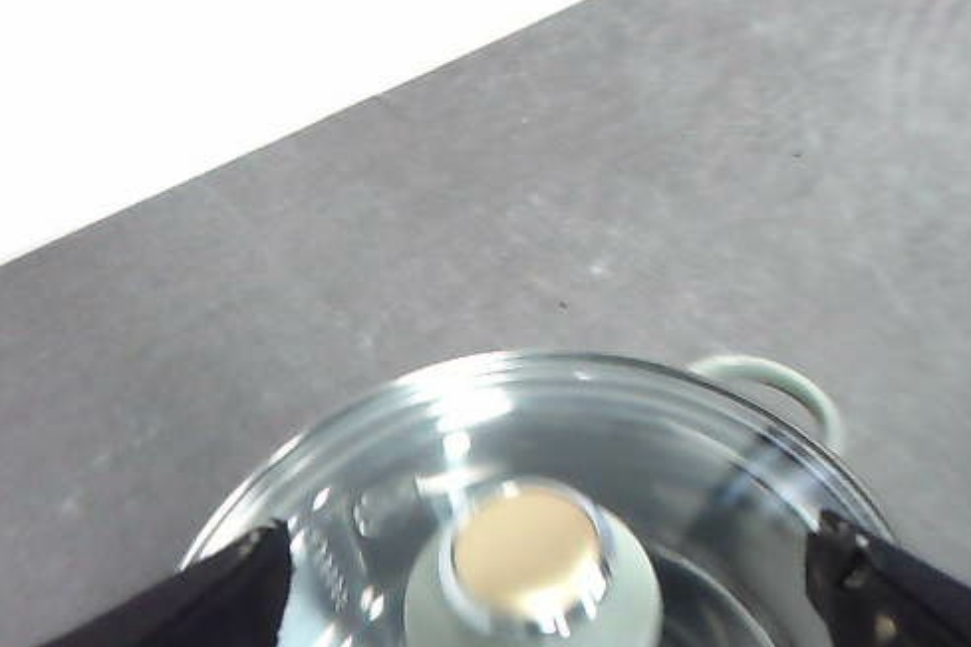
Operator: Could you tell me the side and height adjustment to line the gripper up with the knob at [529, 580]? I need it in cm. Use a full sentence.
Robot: The move is 0.6 cm to the left and 6.0 cm down.
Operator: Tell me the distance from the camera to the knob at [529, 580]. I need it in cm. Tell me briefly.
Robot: The depth is 22.9 cm.
